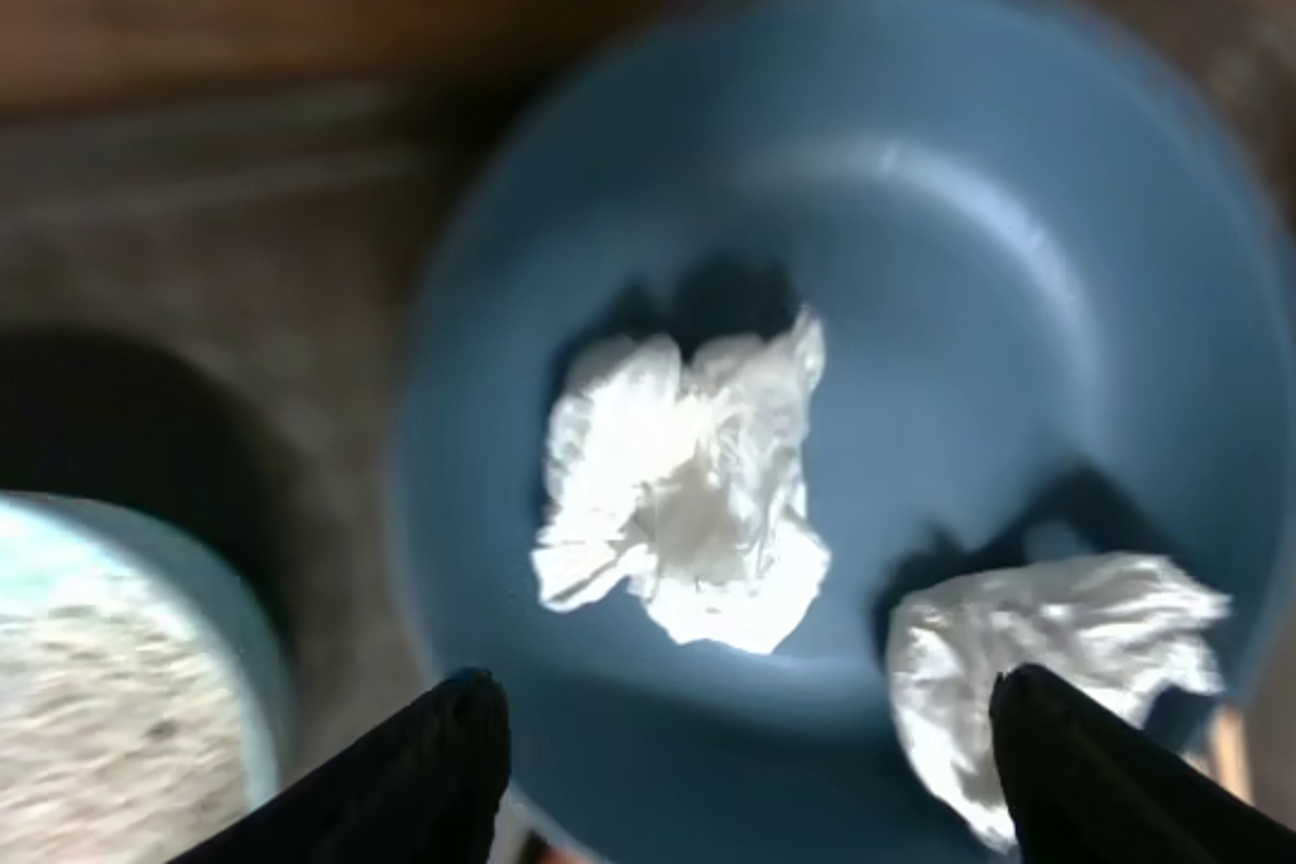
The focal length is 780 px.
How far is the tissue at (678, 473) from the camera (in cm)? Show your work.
Physical span: about 6.7 cm
Opposite edges: (676, 347), (683, 642)
Span in pixels = sqrt((683 - 676)^2 + (642 - 347)^2) = 295 px
Distance = focal length * physical span / span in pixels = 780 * 6.7 / 295 = 17.7 cm
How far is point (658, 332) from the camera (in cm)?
19.4
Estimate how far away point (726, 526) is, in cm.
16.8
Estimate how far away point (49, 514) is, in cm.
13.3
